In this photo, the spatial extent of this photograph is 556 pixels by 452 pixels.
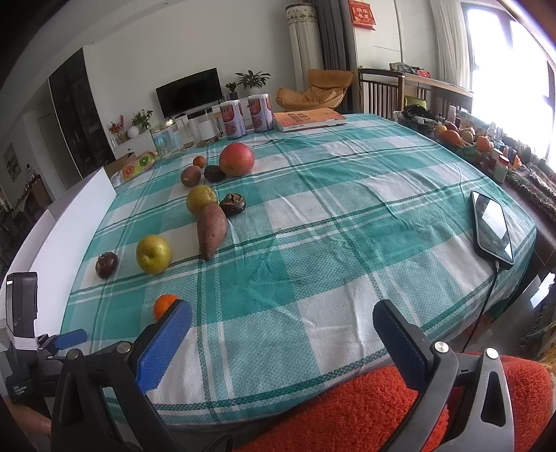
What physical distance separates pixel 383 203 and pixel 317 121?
40.3cm

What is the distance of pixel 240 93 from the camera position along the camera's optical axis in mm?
2347

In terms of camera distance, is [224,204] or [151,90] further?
[151,90]

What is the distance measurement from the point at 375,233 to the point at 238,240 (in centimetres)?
17.1

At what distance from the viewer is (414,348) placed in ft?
0.208

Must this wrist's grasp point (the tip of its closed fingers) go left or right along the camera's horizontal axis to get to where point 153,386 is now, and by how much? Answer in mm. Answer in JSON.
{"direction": "left", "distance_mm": 52}

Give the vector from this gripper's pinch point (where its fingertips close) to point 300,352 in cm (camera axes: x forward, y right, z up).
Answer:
(3.2, 1.4, -5.8)

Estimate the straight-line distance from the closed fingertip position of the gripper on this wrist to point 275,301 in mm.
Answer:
75

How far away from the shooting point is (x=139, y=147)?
2.298 m

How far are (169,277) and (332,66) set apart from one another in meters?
2.852

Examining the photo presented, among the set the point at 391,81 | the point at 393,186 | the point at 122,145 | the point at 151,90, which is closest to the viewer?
the point at 393,186

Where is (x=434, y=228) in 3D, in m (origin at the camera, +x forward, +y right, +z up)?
(0.234, 0.206, 0.015)

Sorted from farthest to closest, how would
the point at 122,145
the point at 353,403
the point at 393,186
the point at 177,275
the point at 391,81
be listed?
1. the point at 122,145
2. the point at 391,81
3. the point at 393,186
4. the point at 177,275
5. the point at 353,403

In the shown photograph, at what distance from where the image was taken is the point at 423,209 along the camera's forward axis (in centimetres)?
26.0

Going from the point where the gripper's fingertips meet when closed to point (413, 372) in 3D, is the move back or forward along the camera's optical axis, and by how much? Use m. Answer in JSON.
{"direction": "back", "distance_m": 0.069}

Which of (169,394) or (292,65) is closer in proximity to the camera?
(169,394)

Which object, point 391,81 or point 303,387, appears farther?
point 391,81

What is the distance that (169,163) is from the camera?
21.64 inches

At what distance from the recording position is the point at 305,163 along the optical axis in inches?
15.73

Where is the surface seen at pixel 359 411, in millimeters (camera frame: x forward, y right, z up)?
(105, 54, -119)

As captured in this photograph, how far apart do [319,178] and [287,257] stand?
0.586ft

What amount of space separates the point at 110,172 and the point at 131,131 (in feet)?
2.104

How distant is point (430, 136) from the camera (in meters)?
0.620

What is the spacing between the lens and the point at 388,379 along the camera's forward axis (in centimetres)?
12.4

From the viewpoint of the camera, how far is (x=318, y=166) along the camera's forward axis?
0.387 meters

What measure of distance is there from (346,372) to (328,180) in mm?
290

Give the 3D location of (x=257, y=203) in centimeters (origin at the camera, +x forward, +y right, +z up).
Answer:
(32.3, -3.6, 5.4)
